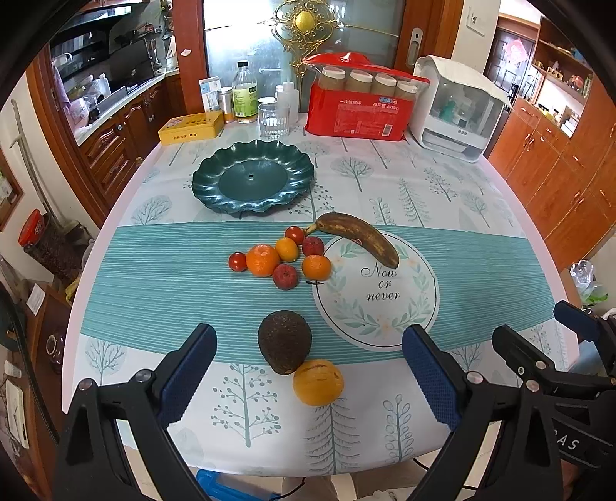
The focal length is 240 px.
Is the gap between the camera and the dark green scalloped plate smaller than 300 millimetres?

no

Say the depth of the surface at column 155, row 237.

I'd estimate 362 millimetres.

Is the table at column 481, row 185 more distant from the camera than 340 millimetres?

yes

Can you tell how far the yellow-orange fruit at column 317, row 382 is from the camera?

It's about 214 millimetres away.

